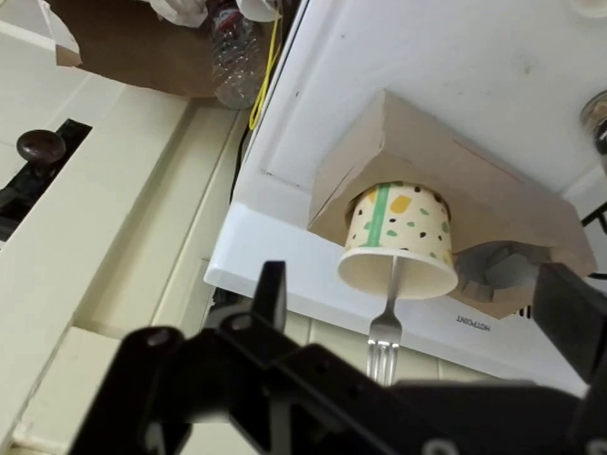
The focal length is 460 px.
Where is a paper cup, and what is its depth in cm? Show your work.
Location: (401, 215)
Edge pixels: (348, 233), (451, 246)
Span in the image = √((451 - 348)² + (246 - 233)²) = 104 px
True span ≈ 7.4 cm
Depth = focal length · true span / span in the image = 460 · 7.4 / 104 = 32.7 cm
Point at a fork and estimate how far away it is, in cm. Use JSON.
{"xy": [386, 327], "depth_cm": 37.1}
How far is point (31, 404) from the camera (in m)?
0.373
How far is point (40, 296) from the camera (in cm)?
43.0
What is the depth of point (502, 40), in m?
0.332
